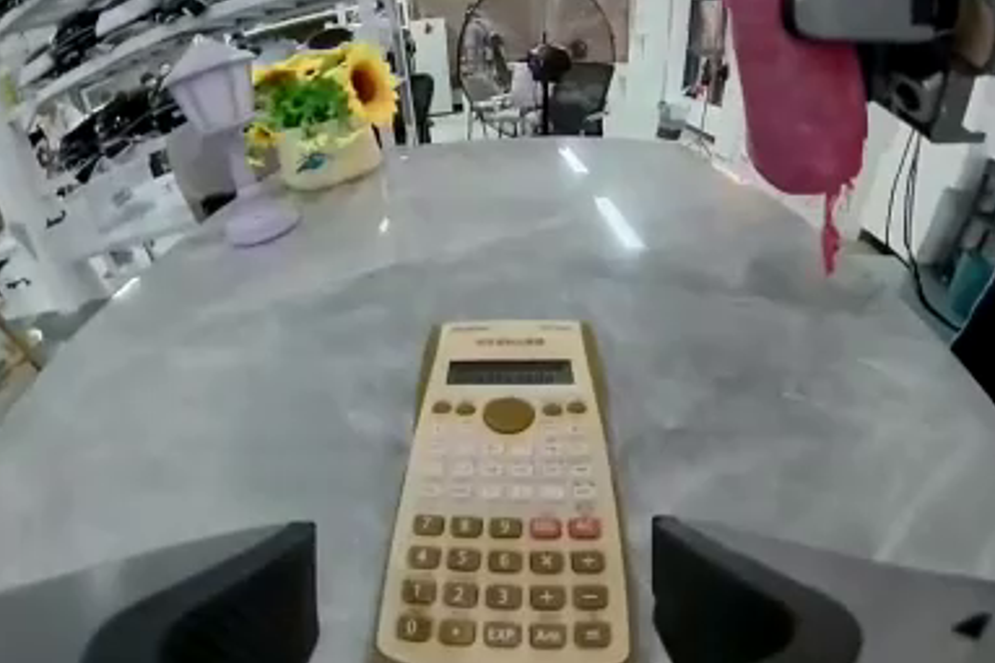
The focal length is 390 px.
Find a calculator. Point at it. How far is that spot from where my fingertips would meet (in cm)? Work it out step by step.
Where the fingertips would meet: pixel (508, 517), depth ≈ 11.0 cm
Calculator: pixel (513, 503), depth ≈ 12.6 cm
Forward = object depth - fingertip depth = 12.6 - 11.0 = 1.6 cm
Right of the fingertips ≈ 0.3 cm
Down from the fingertips ≈ 0.3 cm
Total distance = √(forward² + right² + down²) = √(1.6² + 0.3² + 0.3²) = 1.7 cm
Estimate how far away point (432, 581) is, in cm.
10.7
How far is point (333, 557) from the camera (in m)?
0.130
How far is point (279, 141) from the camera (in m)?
0.384
